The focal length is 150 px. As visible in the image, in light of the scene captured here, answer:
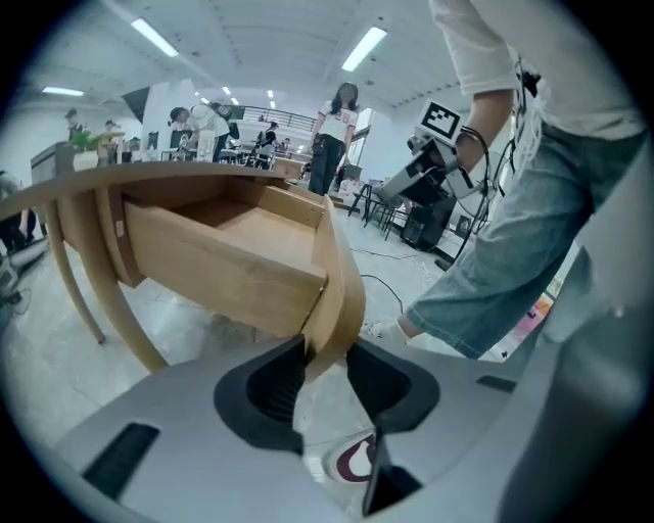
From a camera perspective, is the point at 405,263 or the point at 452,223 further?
the point at 452,223

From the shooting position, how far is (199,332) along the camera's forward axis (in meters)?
0.366

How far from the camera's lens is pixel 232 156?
8.872 feet

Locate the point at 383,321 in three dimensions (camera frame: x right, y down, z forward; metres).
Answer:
(0.251, 0.267, 0.620)

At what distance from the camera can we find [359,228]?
2101 millimetres

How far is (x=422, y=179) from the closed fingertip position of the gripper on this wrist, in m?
0.262

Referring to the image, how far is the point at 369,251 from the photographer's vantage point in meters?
1.373

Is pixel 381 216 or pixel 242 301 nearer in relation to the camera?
pixel 242 301

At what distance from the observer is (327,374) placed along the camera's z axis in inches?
14.86

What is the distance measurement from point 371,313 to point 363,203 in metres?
2.900

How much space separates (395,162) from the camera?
113.80 inches

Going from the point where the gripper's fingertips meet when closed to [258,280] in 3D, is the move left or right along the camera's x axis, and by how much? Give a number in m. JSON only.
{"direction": "left", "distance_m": 0.059}

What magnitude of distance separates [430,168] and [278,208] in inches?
15.68

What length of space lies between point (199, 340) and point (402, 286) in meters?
1.081

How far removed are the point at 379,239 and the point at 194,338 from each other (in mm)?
1923

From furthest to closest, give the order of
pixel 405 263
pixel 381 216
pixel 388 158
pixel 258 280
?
pixel 388 158
pixel 381 216
pixel 405 263
pixel 258 280

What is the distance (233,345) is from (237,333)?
0.146ft

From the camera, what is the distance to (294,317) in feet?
0.388

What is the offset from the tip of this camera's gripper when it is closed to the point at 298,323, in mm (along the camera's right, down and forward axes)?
(-30, -1, 10)

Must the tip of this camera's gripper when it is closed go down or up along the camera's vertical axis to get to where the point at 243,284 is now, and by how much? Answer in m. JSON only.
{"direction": "up", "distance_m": 0.034}

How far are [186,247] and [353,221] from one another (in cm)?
247.1

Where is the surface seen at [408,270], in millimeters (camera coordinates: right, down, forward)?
(711, 90, 1238)

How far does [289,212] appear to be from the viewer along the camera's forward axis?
45.2 centimetres

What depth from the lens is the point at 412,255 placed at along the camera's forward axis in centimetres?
165.3

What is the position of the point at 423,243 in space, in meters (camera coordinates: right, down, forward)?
(1.403, -0.233, 1.996)

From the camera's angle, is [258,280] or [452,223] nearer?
[258,280]

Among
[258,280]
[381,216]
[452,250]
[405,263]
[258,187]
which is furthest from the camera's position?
[381,216]
